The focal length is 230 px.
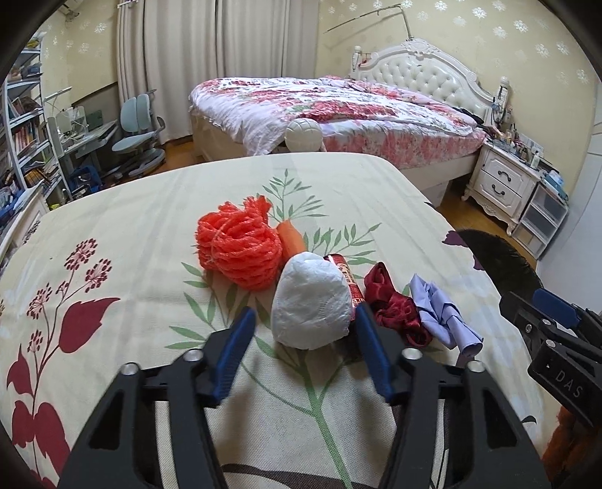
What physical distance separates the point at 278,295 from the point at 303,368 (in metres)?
0.05

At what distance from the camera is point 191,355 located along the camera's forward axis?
71 millimetres

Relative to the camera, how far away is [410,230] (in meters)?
0.22

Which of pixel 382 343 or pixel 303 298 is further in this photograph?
pixel 303 298

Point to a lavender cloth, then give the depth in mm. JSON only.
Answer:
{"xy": [440, 311], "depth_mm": 121}

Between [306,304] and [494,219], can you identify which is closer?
[306,304]

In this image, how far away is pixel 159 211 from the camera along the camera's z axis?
229 mm

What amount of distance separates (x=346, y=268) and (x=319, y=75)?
346.9 centimetres

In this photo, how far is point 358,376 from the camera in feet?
0.39

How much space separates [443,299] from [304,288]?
0.09 metres

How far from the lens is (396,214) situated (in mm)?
238

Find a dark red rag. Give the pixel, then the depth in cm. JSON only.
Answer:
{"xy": [396, 304], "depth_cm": 13.6}

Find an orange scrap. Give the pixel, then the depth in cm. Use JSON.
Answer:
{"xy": [291, 235], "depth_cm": 15.8}

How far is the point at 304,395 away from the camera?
111mm

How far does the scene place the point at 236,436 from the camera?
3.57 inches

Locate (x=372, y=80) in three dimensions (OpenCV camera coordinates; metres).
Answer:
(0.809, -1.997, 2.044)

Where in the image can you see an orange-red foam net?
(238, 249)

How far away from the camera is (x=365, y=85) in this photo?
1.50 meters

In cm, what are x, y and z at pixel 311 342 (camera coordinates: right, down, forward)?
(0.4, 4.6, 11.1)

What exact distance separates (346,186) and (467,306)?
193 mm

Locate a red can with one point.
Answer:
[346, 277]

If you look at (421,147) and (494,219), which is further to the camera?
(494,219)

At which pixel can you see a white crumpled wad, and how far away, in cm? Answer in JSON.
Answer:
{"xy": [310, 300], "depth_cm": 10.1}
